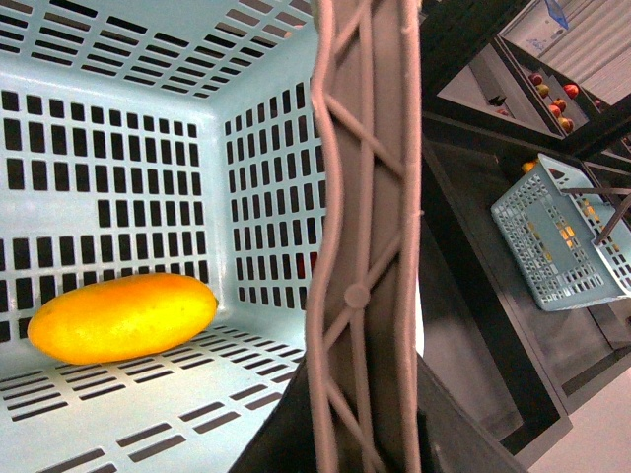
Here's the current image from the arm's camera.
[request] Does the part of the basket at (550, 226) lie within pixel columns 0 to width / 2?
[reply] No.
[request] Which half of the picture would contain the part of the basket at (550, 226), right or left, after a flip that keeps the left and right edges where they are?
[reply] Right.
